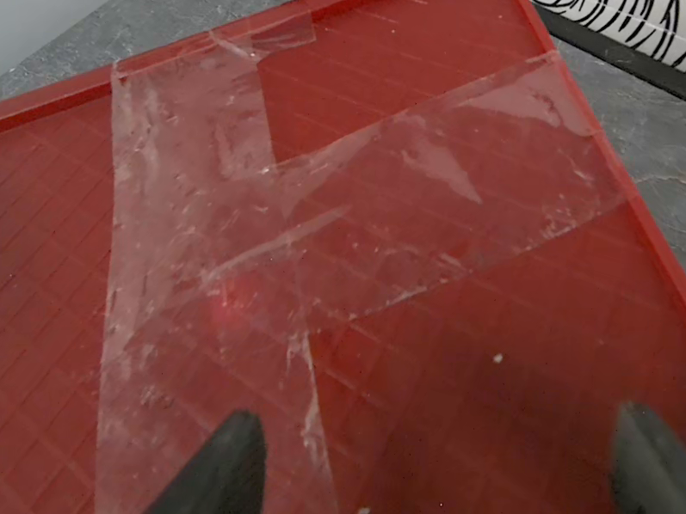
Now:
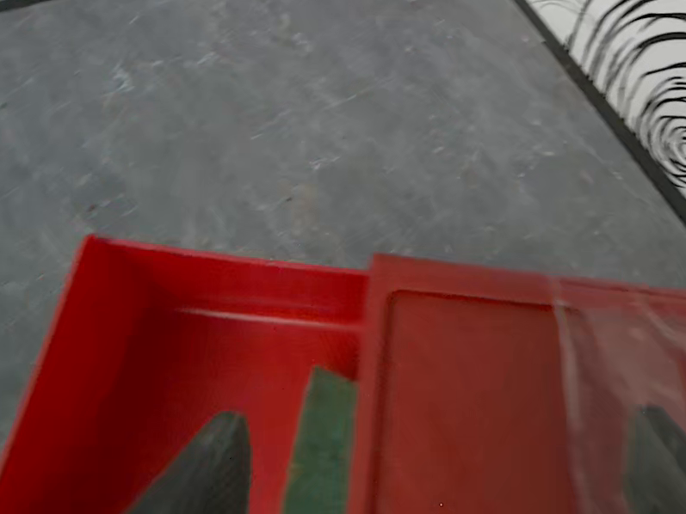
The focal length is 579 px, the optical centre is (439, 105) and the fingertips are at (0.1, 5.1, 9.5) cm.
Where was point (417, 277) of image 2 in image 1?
out of view
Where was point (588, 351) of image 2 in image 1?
[147, 106]
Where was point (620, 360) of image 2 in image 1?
[184, 98]
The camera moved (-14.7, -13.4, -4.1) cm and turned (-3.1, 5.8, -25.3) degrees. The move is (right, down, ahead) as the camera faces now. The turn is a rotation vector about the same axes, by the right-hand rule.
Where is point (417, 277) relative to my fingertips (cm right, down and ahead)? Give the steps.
Same point in image 1: out of view, so can't triangulate
Depth by eye ≈ 21.3 cm
Right of the camera ≈ -0.8 cm
Down from the camera ≈ 5.9 cm
Offset = (right, down, depth) - fingertips = (-0.8, 5.9, 21.3) - (0.1, 5.1, 9.5) = (-0.9, 0.8, 11.8) cm
Is that point where the fingertips would close? no
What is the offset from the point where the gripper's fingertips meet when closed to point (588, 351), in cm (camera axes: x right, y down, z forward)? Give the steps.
Same point in image 1: (147, 106)
Lens distortion: small
With the camera's turn undone = (147, 106) rotated by (3.1, -5.8, 25.3) degrees = (106, -72)
Parallax in x = 106 - 588 = -482 px
Pixels from centre = 106 - 439 = -333 px
Depth = (focal length × move right - pixels from centre × move ahead) / parallax = (579 × (-14.7) - (-333) × (-4.1)) / (-482) = (-8511.3 - 1365.3) / (-482) = -9876.6 / (-482) = 20.5 cm
Right of the camera ≈ 5.3 cm
Down from the camera ≈ 8.1 cm
Offset = (right, down, depth) - fingertips = (5.3, 8.1, 20.5) - (0.1, 5.1, 9.5) = (5.2, 3.0, 11.0) cm
Is that point where the fingertips would close? no
